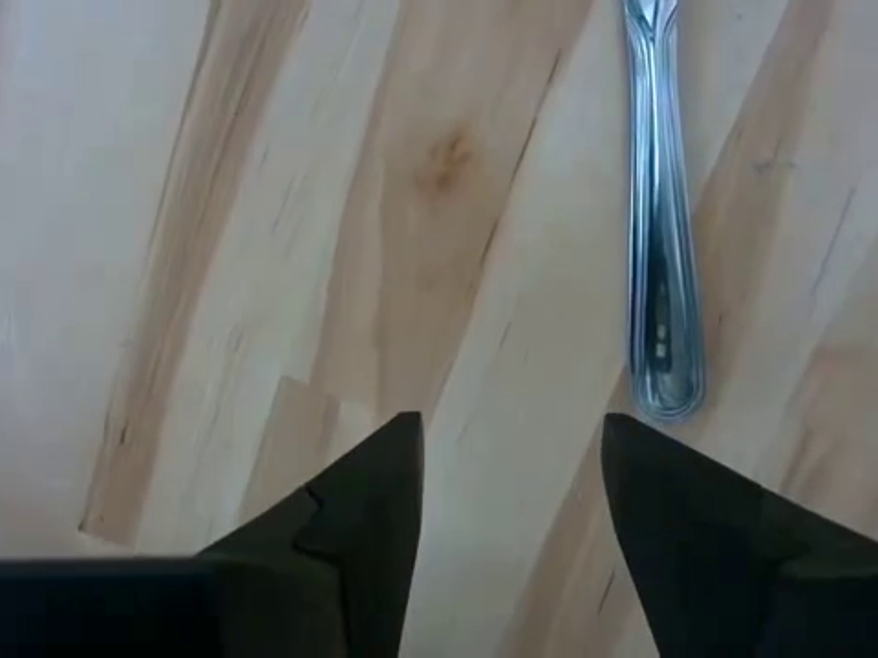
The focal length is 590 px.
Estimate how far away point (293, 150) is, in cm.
15.0
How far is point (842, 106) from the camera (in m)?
0.146
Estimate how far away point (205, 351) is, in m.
0.163
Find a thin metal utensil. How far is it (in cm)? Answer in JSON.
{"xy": [664, 291], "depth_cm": 15.5}
